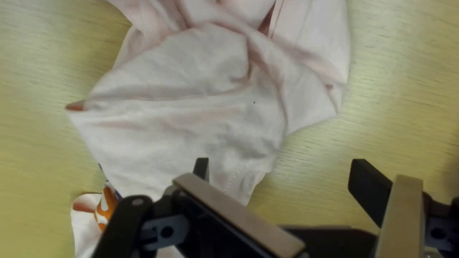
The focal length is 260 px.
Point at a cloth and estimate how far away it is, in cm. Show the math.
Pixel: (186, 125)
Edges: (78, 102), (341, 102)
Size in pixels = 341 - 78 = 263 px
Actual size ≈ 21.5 cm
Depth = focal length × actual size / size in pixels = 260 × 21.5 / 263 = 21.3 cm
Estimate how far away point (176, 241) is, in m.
0.11
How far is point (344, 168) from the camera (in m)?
0.25
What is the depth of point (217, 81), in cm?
19.1
